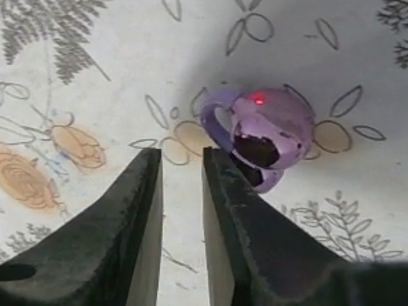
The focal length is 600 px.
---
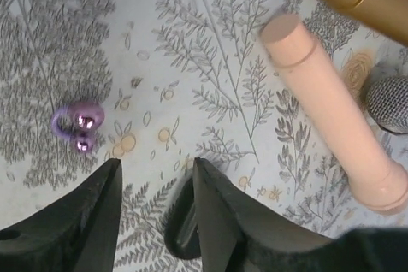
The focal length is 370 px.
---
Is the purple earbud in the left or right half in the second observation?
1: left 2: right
1

